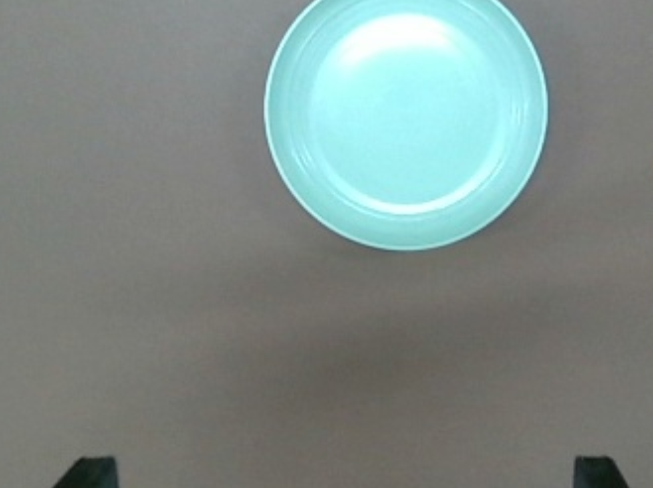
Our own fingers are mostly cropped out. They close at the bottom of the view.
the green plate at (407, 108) distance (gripper tips) (cm): 40.9
